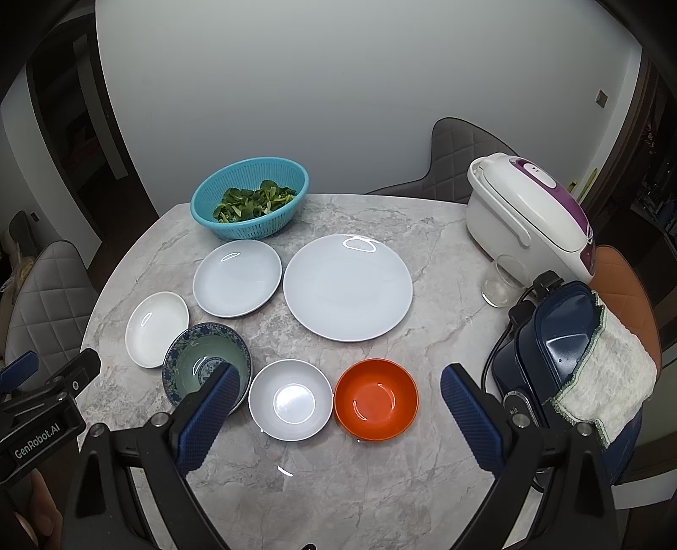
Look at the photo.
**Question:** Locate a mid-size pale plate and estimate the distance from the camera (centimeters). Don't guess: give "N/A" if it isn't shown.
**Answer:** (237,283), 46.2 cm

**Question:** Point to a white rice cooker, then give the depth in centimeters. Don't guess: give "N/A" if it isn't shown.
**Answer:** (529,219), 34.0 cm

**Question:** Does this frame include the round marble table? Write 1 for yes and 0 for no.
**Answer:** 1

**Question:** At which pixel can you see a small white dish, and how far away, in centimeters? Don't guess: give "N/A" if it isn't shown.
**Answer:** (156,327), 40.4 cm

